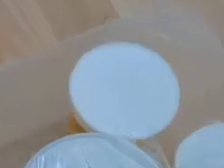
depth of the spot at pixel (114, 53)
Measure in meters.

about 0.15 meters

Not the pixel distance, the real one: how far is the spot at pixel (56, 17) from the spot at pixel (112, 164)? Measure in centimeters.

about 16 centimeters

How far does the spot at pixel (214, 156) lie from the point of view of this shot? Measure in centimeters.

about 13 centimeters

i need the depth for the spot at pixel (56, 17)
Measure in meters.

about 0.24 meters

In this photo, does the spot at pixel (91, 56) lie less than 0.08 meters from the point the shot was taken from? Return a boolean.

false

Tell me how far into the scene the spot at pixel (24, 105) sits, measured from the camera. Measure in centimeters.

about 20 centimeters

